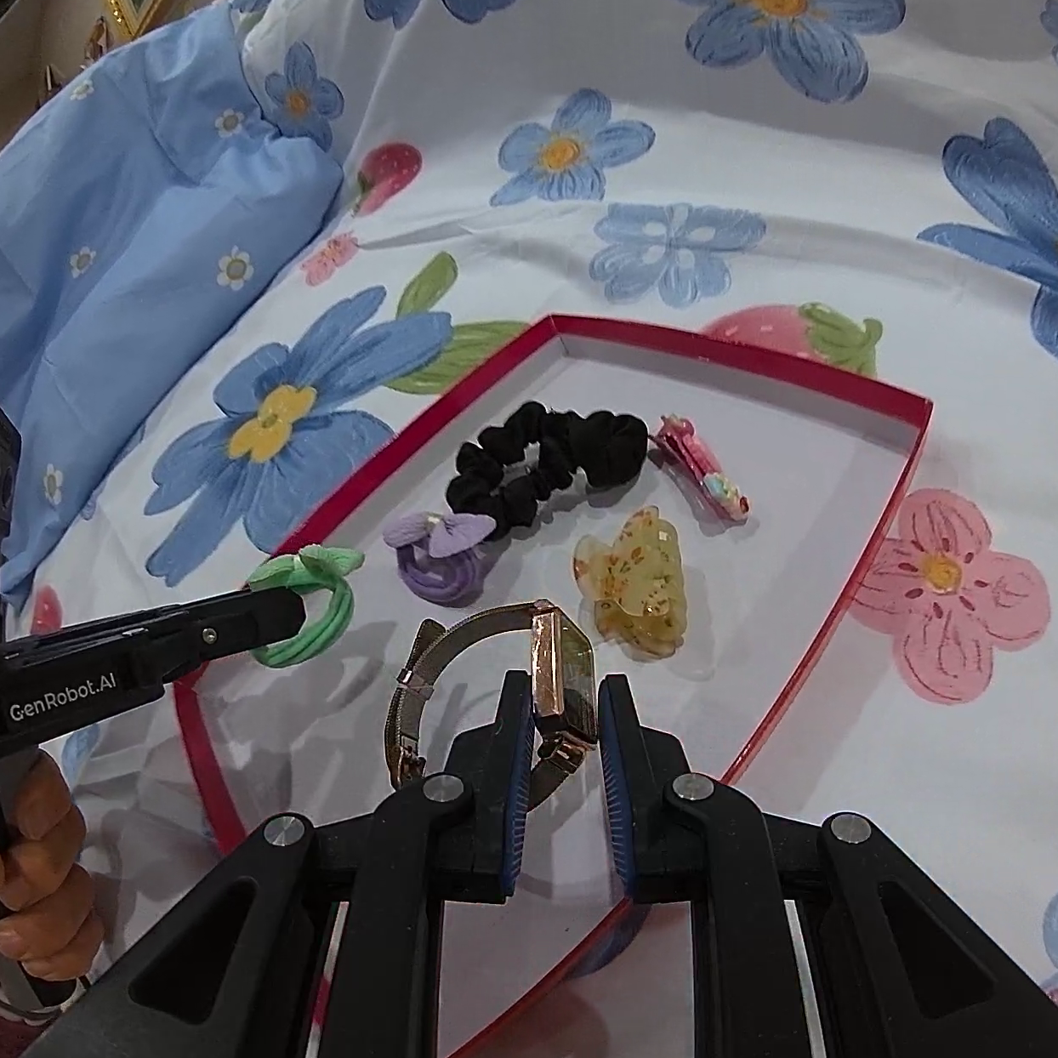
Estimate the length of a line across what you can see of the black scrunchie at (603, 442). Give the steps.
True span ≈ 8.7 cm
Opposite edges: (446, 499), (635, 417)
Apparent span = √((635 - 446)² + (499 - 417)²) = 206 px
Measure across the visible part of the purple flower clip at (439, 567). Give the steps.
True span ≈ 3.5 cm
Opposite edges: (439, 514), (439, 604)
Apparent span = 604 - 514 = 90 px
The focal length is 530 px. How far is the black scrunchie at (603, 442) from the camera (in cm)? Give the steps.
Distance from the camera = focal length × true span / apparent span = 530 × 8.7 / 206 = 22.4 cm
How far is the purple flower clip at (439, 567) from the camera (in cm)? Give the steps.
Distance from the camera = focal length × true span / apparent span = 530 × 3.5 / 90 = 20.6 cm
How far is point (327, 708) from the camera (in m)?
0.19
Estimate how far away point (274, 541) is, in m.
0.26
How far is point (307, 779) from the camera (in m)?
0.17
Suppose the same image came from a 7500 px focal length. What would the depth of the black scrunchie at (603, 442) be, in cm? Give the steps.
Distance from the camera = focal length × true span / apparent span = 7500 × 8.7 / 206 = 316.7 cm
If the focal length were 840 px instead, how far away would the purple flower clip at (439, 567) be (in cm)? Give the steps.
Distance from the camera = focal length × true span / apparent span = 840 × 3.5 / 90 = 32.7 cm
